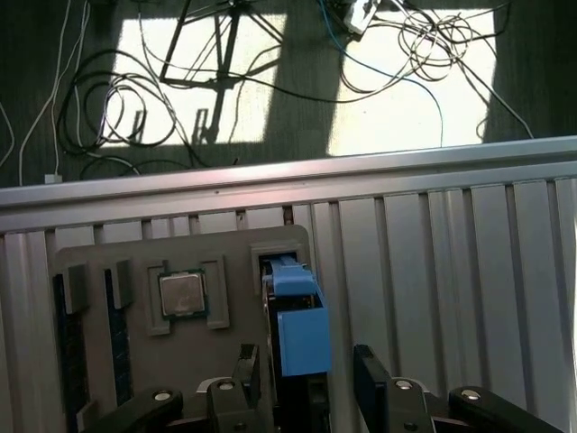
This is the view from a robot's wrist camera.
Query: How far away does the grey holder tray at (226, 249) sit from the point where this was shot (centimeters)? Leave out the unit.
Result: 29.4
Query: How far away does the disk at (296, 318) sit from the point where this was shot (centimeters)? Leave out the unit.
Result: 14.5
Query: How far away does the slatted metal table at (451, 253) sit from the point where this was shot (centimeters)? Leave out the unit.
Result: 31.3
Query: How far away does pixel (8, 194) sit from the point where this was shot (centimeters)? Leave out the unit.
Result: 29.3
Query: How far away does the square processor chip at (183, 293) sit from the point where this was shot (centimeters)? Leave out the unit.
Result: 28.0
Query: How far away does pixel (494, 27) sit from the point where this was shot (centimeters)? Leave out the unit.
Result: 118.5
